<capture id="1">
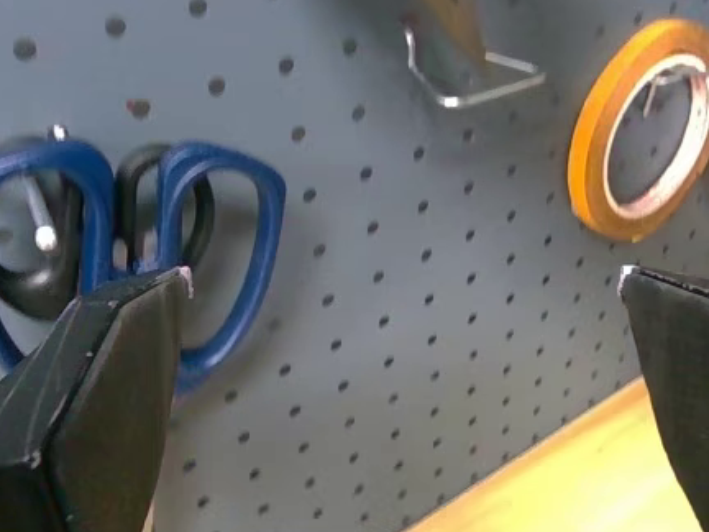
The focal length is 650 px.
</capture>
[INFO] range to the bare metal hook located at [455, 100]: 9.7 inches
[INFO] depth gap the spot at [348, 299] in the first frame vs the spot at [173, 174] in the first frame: 4.2 inches
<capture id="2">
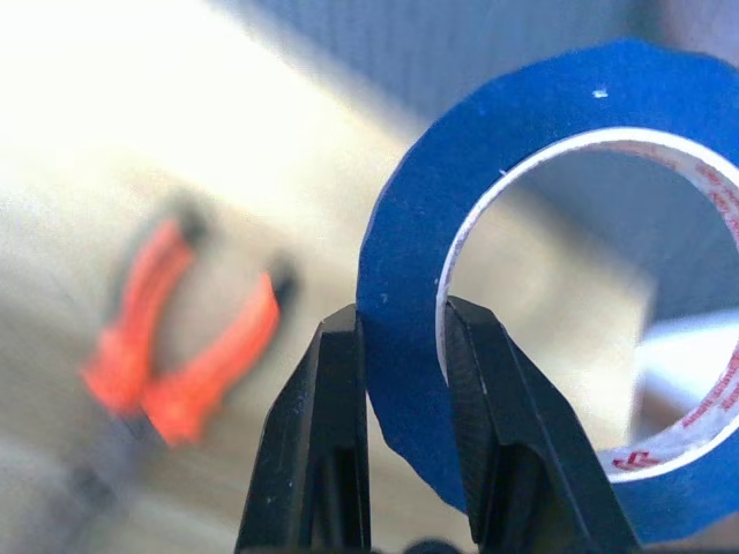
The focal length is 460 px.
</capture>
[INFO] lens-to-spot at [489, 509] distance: 2.7 inches
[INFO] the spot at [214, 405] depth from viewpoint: 7.8 inches
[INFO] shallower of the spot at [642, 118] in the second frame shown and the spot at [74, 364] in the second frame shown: the spot at [642, 118] in the second frame shown
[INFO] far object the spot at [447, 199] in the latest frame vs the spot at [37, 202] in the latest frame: the spot at [37, 202] in the latest frame
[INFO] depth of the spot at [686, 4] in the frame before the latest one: 11.5 inches
